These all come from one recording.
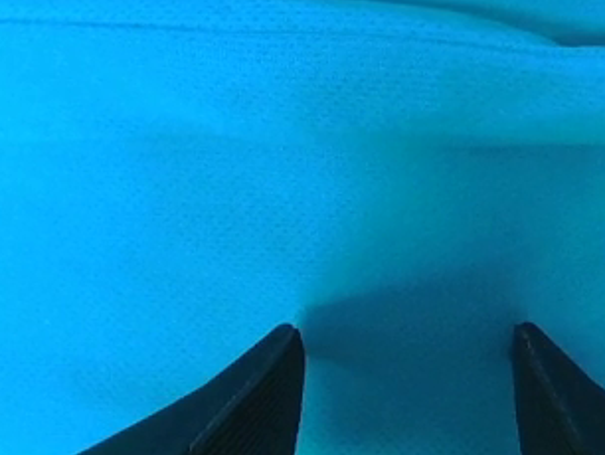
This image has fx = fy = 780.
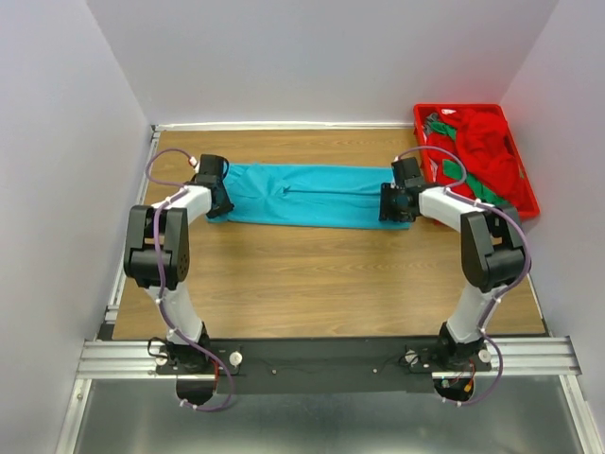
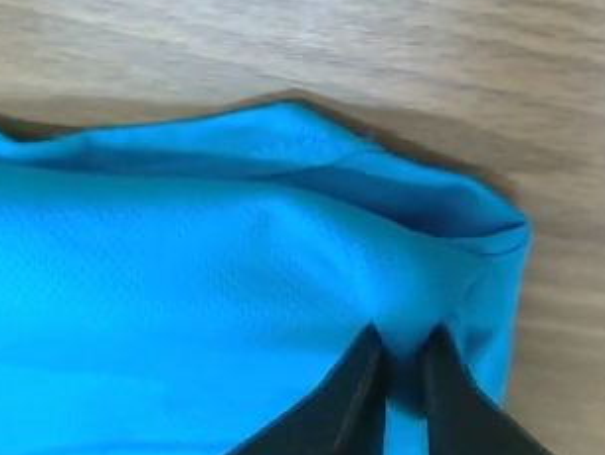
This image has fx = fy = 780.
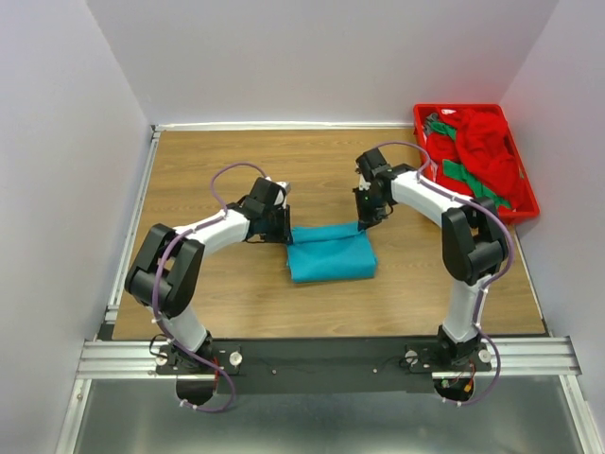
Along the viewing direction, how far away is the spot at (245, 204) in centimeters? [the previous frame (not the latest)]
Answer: 15.2
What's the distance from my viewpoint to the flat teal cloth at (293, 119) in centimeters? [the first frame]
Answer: 14.0
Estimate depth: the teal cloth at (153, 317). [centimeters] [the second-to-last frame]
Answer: 16.4
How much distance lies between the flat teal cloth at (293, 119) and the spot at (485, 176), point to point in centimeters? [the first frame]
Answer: 3.6
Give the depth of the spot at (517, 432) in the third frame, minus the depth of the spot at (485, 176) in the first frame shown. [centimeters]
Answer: -4.6
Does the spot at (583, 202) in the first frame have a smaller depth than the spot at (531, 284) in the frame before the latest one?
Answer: Yes
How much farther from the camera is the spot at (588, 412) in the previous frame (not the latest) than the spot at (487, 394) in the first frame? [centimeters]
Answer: 3.0
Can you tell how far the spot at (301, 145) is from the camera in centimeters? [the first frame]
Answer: 14.3
